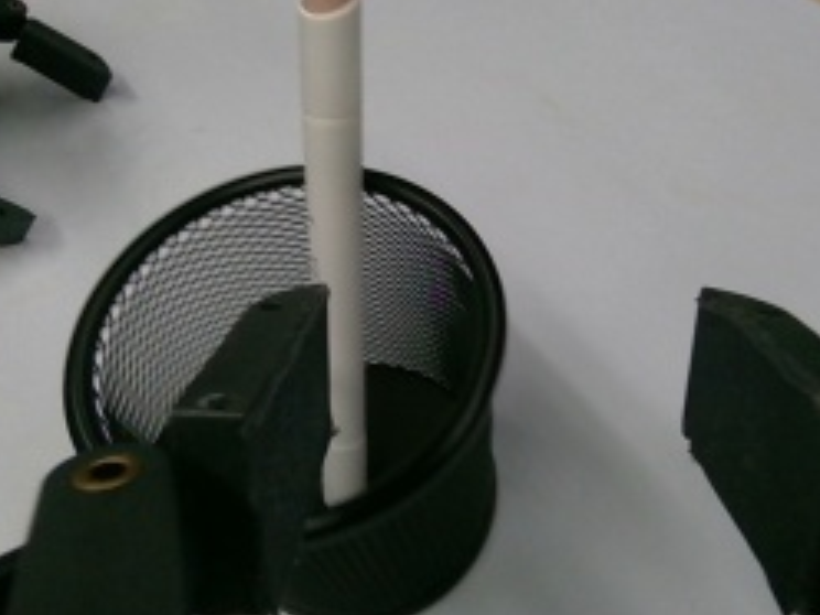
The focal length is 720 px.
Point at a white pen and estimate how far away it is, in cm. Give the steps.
Location: (335, 219)
Endpoints: (307, 236), (360, 236)
Apparent size = 360 - 307 = 53 px
True size ≈ 1.2 cm
Depth = focal length * true size / apparent size = 720 * 1.2 / 53 = 16.3 cm
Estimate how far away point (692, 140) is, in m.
0.30
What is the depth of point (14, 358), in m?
0.26
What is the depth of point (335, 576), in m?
0.17
